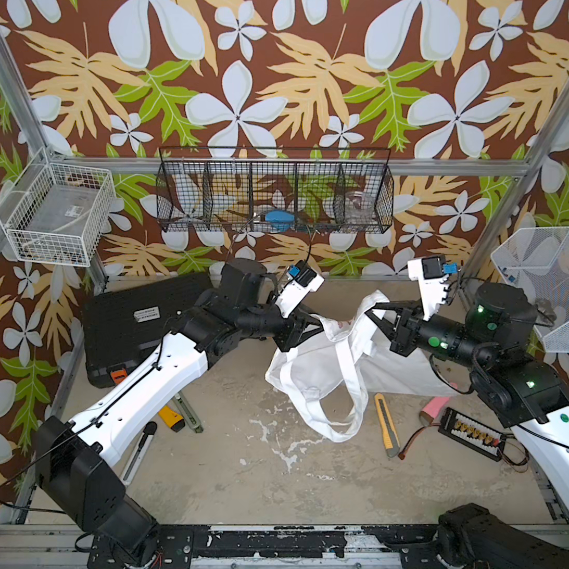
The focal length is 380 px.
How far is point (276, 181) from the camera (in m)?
0.979
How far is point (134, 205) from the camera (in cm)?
106.2
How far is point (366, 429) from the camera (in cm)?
91.9
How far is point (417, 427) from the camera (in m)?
0.921
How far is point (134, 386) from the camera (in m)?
0.473
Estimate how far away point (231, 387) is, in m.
0.993
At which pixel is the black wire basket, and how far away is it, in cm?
(324, 190), 99.3 cm
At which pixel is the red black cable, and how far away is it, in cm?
(415, 433), 90.9 cm
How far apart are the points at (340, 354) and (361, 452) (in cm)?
35.2
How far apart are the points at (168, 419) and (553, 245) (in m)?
0.995
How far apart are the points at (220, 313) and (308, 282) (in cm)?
15.4
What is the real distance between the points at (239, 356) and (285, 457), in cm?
30.6
